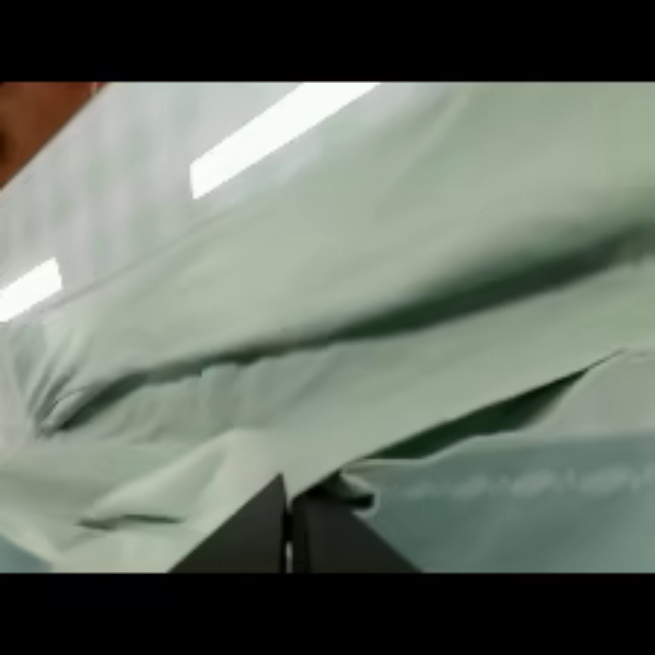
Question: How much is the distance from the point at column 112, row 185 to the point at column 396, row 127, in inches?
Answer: 12.6

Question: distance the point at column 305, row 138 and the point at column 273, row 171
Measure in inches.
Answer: 1.3

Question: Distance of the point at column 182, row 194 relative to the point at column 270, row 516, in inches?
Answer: 16.4

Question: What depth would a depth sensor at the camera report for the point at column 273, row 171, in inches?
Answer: 18.0

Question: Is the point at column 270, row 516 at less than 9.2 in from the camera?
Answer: yes

